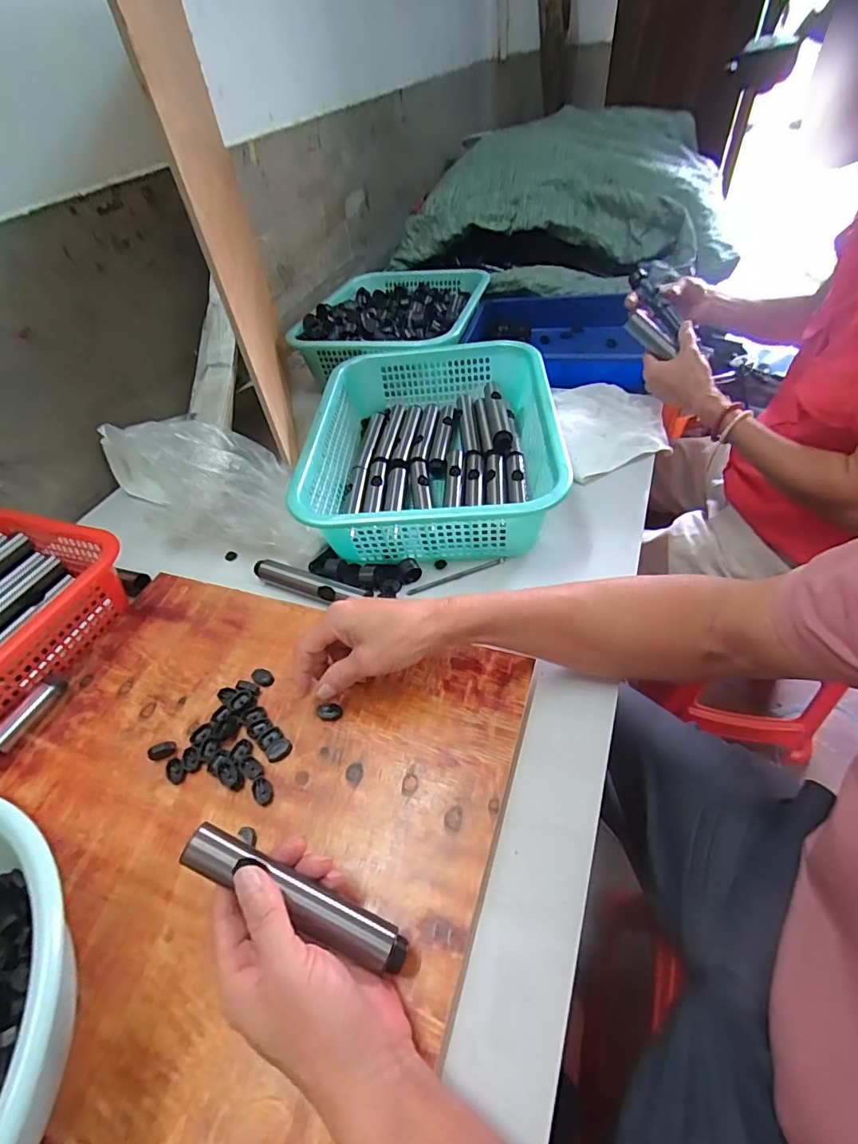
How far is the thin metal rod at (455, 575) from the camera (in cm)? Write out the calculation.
Opposite edges: (406, 593), (501, 559)
True size: about 11.4 cm
Size in the image = sqrt((501 - 406)^2 + (593 - 559)^2) = 101 px
Focal length: about 490 px
Depth = focal length * true size / size in the image = 490 * 11.4 / 101 = 55.3 cm
